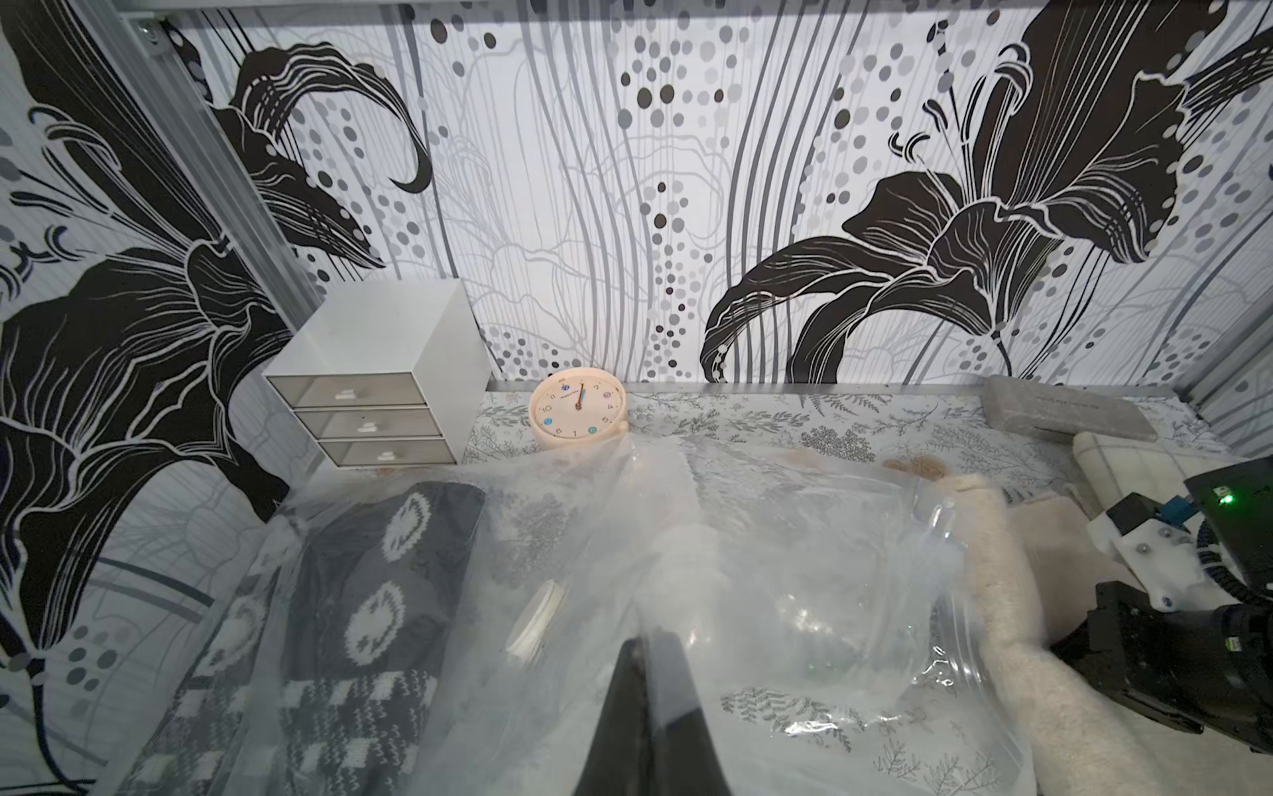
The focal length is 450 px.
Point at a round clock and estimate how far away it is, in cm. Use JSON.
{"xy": [578, 412], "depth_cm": 56.2}
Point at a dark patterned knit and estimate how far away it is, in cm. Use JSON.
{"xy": [372, 585], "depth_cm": 41.3}
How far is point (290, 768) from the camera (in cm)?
32.6
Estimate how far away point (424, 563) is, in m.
0.429
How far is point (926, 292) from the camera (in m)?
0.558
